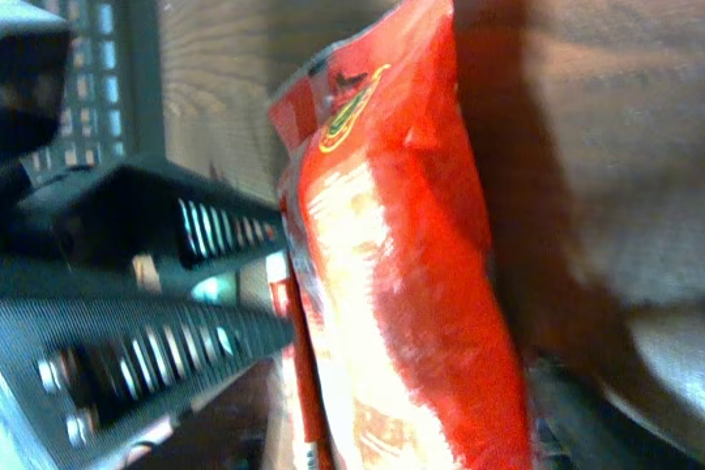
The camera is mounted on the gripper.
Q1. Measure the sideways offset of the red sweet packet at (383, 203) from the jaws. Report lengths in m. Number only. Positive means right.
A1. -0.001

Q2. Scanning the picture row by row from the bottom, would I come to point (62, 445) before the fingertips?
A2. yes

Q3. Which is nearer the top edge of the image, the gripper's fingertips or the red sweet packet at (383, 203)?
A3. the red sweet packet at (383, 203)

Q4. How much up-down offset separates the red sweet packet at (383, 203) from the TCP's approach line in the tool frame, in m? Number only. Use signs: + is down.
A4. -0.040

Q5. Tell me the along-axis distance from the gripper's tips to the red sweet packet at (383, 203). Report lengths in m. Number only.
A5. 0.012

